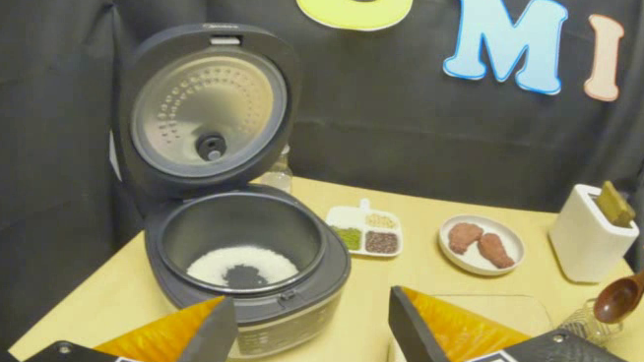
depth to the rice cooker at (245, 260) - 0.498 m
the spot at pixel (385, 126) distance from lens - 0.834 m
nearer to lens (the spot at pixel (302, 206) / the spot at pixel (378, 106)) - the spot at pixel (302, 206)
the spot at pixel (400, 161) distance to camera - 0.873 m
